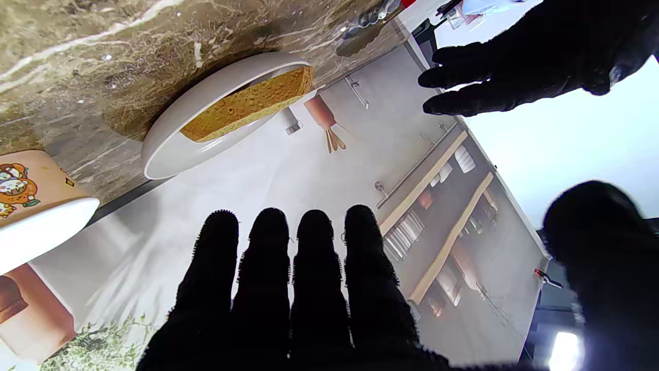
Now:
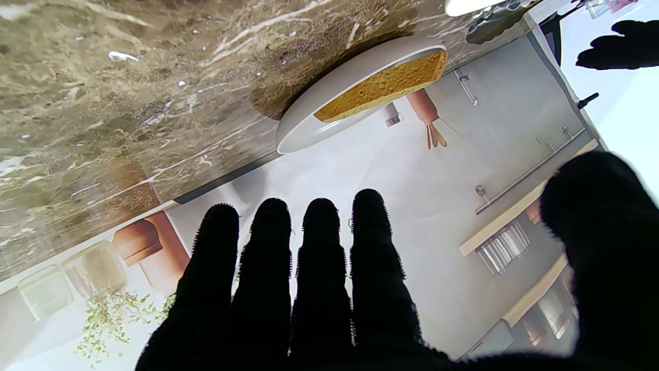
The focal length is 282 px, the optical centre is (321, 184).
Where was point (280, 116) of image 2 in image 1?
[143, 140]
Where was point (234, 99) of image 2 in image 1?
[59, 131]
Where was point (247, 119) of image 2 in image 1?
[97, 148]
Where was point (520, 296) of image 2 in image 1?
[422, 276]
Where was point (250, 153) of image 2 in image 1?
[127, 180]
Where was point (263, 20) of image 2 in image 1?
[49, 46]
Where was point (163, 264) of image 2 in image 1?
[31, 324]
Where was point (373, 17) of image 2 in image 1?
[214, 36]
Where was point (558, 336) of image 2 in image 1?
[455, 303]
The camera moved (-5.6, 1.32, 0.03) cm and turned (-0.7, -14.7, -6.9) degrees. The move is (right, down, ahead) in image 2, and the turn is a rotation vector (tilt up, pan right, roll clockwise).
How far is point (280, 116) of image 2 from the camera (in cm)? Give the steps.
In image 1: (143, 140)
Lens distortion: small
Without the rotation = (143, 140) rotated by (0.7, 14.7, 6.9) degrees = (237, 127)
Disparity in x = 237 - 280 = -43 px
Pixels from centre = 237 - 321 = -84 px
Depth = (focal length · move right - pixels from centre · move ahead) / disparity = (282 · (-5.6) - (-84) · 0.03) / (-43) = (-1579.2 - (-2.52)) / (-43) = -1576.68 / (-43) = 36.7 cm
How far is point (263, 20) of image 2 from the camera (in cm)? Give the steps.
In image 1: (49, 46)
Lens distortion: small
Without the rotation = (49, 46) rotated by (0.7, 14.7, 6.9) degrees = (176, 43)
Disparity in x = 176 - 263 = -87 px
Pixels from centre = 176 - 321 = -145 px
Depth = (focal length · move right - pixels from centre · move ahead) / disparity = (282 · (-5.6) - (-145) · 0.03) / (-87) = (-1579.2 - (-4.35)) / (-87) = -1574.85 / (-87) = 18.1 cm
